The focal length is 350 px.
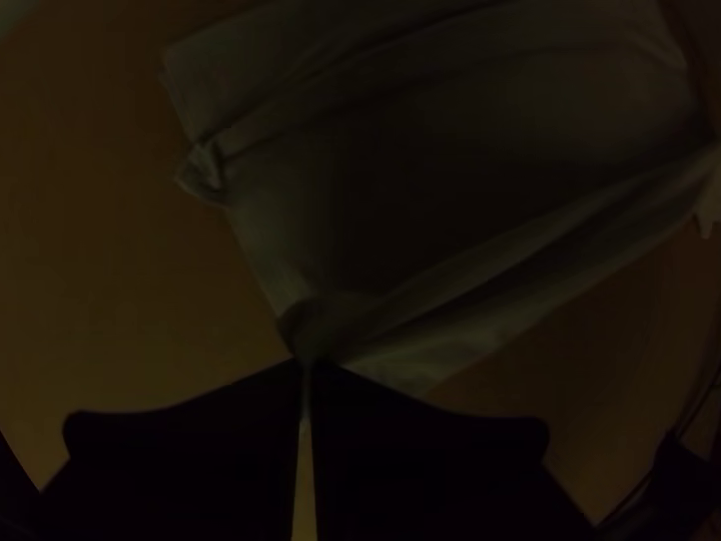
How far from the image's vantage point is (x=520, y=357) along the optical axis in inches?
8.24

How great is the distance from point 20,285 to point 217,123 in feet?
0.602

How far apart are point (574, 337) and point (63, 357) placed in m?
0.359

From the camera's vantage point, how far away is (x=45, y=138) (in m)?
0.155

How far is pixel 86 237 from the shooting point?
6.48 inches

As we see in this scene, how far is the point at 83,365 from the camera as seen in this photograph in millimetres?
165

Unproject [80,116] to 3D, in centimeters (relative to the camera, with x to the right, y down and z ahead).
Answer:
(-18.4, -10.8, 16.0)

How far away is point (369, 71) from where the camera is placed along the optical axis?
0.184 m

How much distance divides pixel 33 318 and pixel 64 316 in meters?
0.033

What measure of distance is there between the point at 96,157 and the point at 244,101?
104 millimetres

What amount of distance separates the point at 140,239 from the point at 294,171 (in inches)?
3.88

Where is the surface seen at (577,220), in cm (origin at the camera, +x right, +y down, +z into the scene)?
(13.7, -3.1, 18.4)

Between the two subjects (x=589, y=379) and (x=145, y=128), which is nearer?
(x=145, y=128)

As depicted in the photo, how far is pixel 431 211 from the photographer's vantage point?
0.193 meters

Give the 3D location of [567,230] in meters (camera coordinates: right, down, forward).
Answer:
(0.127, -0.024, 0.183)

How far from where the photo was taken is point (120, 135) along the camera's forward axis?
0.547 ft

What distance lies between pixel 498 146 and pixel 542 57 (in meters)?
0.100

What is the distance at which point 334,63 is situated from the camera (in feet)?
0.591

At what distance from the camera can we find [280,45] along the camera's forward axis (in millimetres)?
177

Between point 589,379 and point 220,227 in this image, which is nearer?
point 220,227
